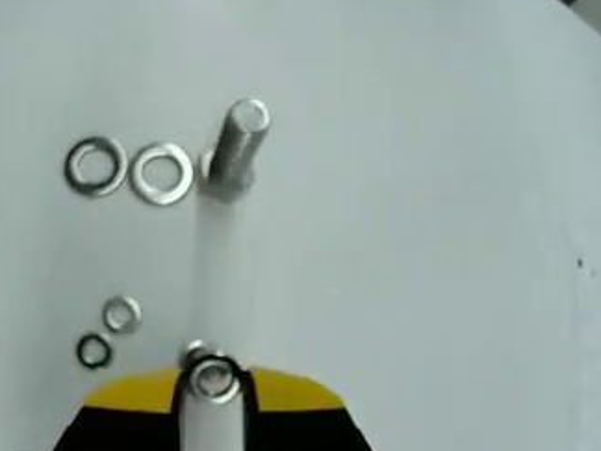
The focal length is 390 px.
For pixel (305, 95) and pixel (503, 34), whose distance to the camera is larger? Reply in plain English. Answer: Pixel (503, 34).
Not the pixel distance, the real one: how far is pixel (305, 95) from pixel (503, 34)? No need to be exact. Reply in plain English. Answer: I'd say 316 millimeters.
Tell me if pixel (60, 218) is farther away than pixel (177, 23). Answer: no
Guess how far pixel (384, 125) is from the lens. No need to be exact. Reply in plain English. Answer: Around 268 millimeters.
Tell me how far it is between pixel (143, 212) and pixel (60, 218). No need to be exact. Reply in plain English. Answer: Roughly 46 millimeters in a straight line.
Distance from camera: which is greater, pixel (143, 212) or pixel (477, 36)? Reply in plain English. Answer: That would be pixel (477, 36).
